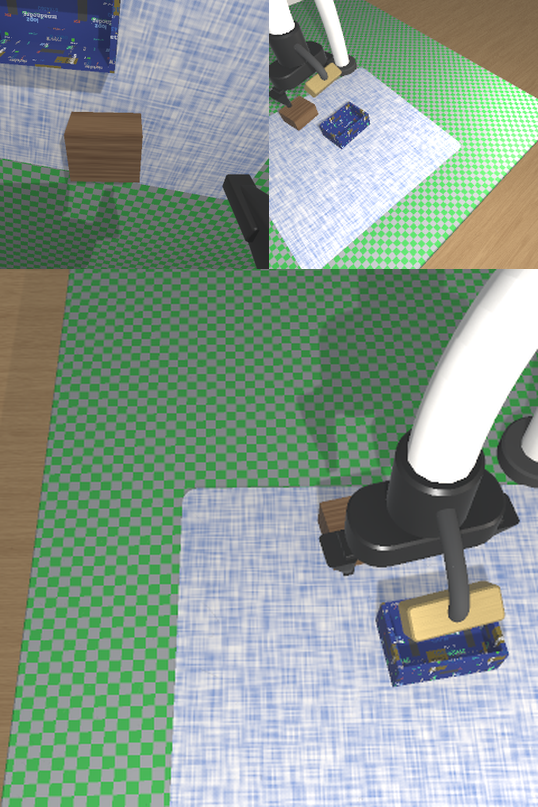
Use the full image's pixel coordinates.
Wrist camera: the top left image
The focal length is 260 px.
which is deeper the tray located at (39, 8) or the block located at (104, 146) block
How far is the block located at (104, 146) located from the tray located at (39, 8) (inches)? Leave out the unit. 5.3
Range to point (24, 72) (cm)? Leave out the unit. 24.7
